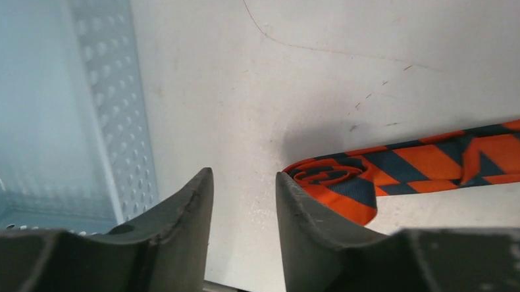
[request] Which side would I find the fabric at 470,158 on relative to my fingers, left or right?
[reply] Easy: right.
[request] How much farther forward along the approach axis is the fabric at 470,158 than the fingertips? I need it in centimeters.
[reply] About 5.4 cm along the axis.
